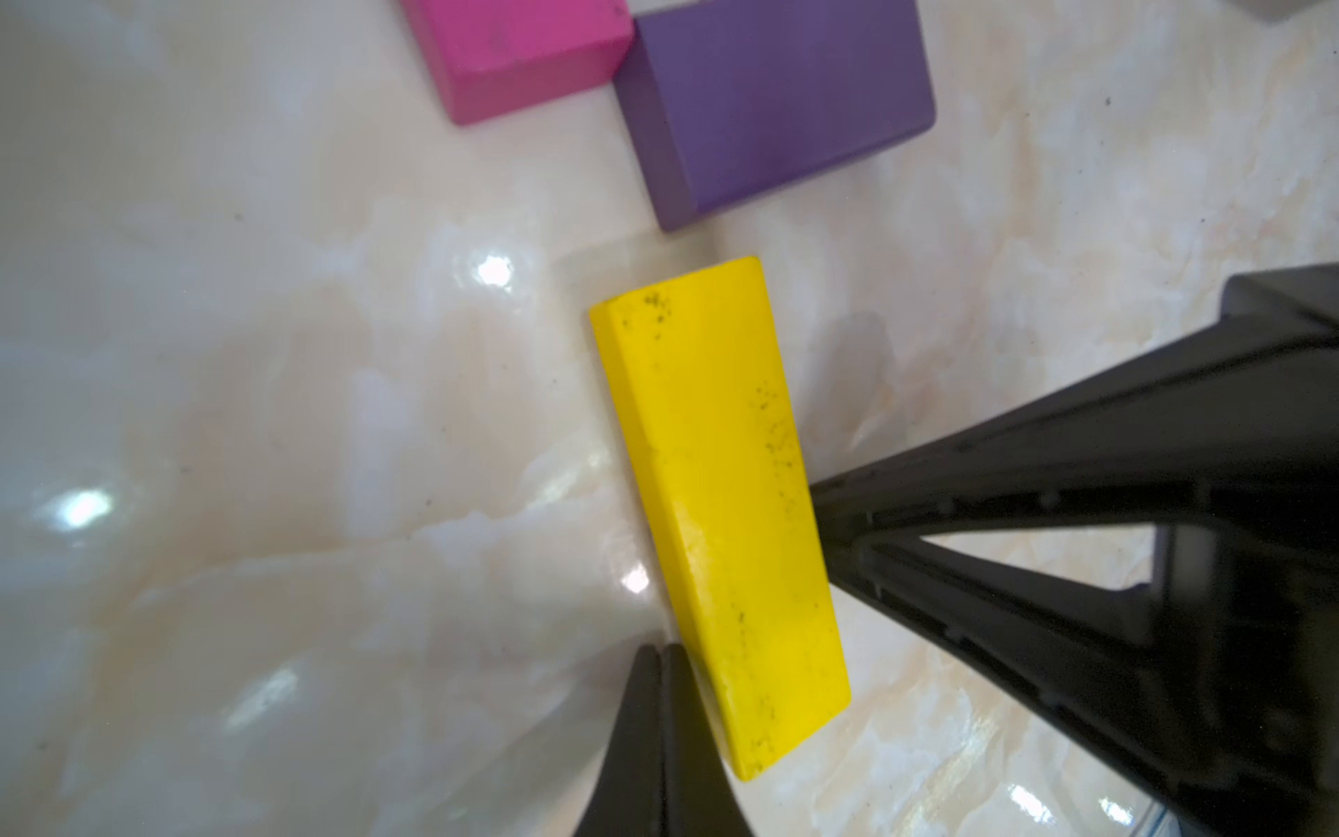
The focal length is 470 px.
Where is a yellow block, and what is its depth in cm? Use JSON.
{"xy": [685, 335], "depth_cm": 7.5}
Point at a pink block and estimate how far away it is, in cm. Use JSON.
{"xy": [509, 54], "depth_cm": 6.5}
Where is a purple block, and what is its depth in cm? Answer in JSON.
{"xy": [764, 91], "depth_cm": 8.1}
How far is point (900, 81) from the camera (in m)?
0.092
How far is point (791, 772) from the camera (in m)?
0.115
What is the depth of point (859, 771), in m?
0.125
